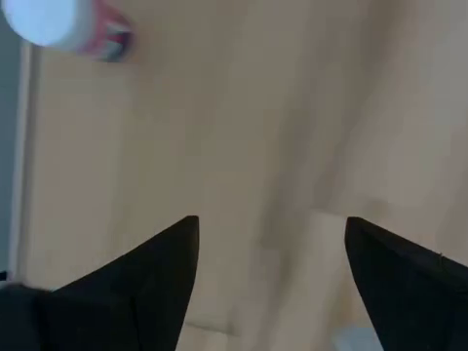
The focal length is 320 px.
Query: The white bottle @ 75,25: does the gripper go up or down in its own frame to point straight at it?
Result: up
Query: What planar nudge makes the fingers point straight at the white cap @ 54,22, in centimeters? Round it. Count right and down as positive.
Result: -11, -8
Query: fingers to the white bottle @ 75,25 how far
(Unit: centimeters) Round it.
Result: 15
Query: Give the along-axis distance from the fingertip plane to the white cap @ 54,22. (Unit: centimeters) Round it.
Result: 8
